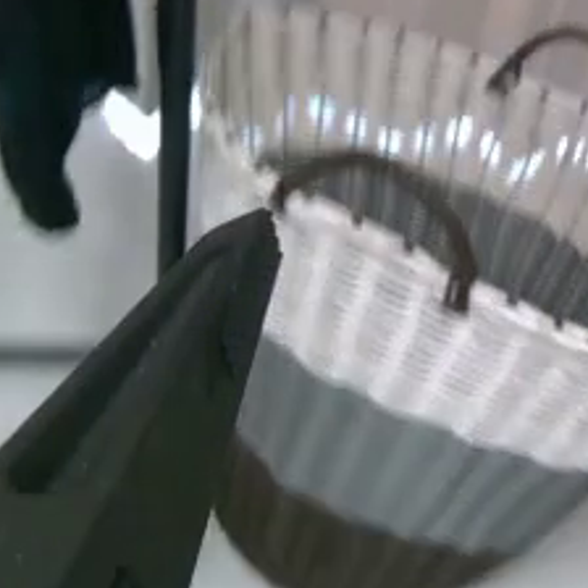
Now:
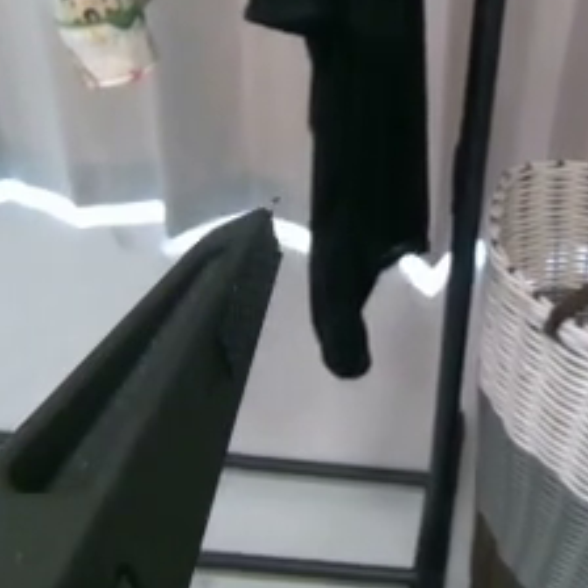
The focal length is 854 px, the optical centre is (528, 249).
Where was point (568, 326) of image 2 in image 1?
[296, 200]
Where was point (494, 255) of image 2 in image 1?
[212, 120]
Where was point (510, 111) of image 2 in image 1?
out of view
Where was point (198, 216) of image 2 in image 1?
out of view
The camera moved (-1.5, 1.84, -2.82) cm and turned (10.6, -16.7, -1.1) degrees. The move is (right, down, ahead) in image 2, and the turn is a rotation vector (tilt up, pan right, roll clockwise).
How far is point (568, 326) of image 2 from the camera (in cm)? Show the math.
Match in image 1: (296, 200)
Lens distortion: small
Corrected for the turn = (296, 200) rotated by (-10.6, 16.7, 1.1) degrees = (550, 357)
Disparity in y = 357 − 326 = 31 px
Pixels from centre = 357 − 249 = 108 px
Depth = (focal length × move down − pixels from centre × move ahead) / disparity = (854 × 1.84 − 108 × (-2.82)) / 31 = (1571.36 − (-304.56)) / 31 = 1875.92 / 31 = 60.5 cm
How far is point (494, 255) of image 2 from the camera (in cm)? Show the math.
Match in image 1: (212, 120)
Lens distortion: small
Corrected for the turn = (212, 120) rotated by (-10.6, 16.7, 1.1) degrees = (477, 280)
Disparity in y = 280 − 255 = 25 px
Pixels from centre = 280 − 249 = 31 px
Depth = (focal length × move down − pixels from centre × move ahead) / disparity = (854 × 1.84 − 31 × (-2.82)) / 25 = (1571.36 − (-87.42)) / 25 = 1658.78 / 25 = 66.4 cm
